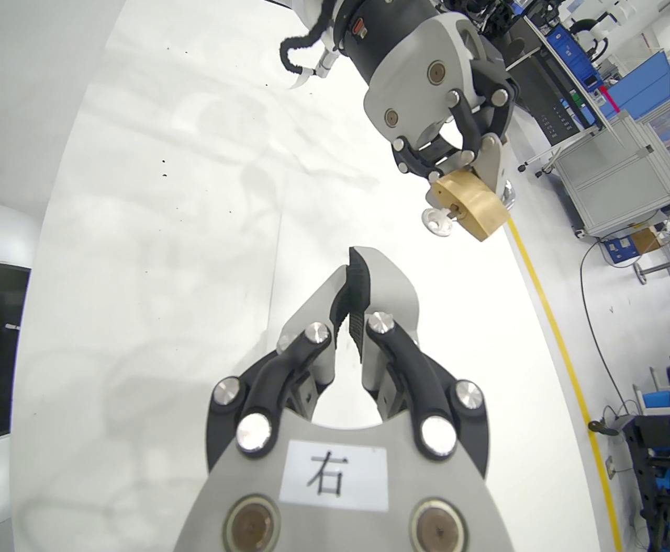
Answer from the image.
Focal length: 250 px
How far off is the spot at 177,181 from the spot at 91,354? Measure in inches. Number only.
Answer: 6.7
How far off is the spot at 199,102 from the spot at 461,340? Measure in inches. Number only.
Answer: 17.2
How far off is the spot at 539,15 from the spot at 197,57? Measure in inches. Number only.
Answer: 174.9
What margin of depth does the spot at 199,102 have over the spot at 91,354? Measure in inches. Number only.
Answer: 4.8
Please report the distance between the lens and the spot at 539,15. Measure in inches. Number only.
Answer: 105.9
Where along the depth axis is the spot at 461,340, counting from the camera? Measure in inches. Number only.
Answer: 12.1
